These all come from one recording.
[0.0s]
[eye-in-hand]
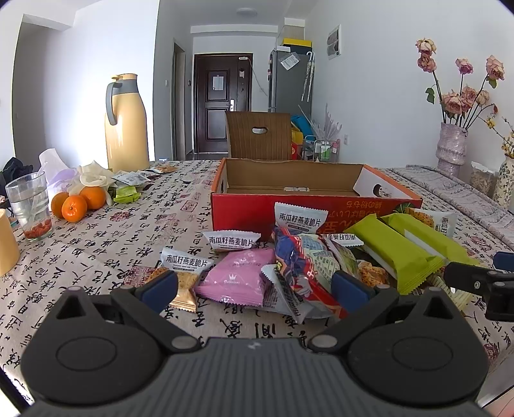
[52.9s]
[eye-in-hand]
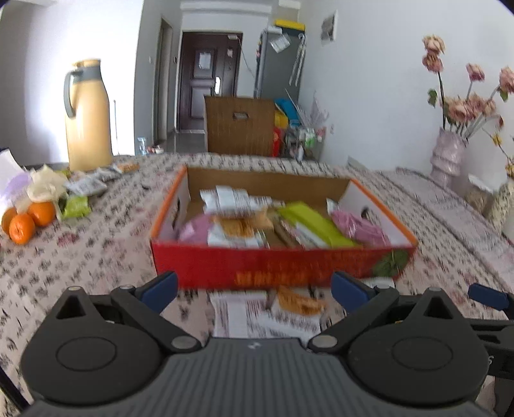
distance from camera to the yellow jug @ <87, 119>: 470 millimeters
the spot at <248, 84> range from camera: 4221 millimeters
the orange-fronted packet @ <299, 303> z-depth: 254 millimeters
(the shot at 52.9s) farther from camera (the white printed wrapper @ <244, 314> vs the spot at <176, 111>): the spot at <176, 111>
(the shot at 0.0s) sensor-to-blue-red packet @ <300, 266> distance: 184 millimeters
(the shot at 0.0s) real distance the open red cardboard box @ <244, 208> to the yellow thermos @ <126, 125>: 524 millimeters
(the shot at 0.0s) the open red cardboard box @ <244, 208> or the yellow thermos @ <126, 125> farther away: the yellow thermos
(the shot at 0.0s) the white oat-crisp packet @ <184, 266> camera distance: 258 millimeters
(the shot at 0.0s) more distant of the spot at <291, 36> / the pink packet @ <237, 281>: the spot at <291, 36>
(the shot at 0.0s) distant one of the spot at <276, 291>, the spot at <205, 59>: the spot at <205, 59>
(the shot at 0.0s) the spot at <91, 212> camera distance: 395 millimeters
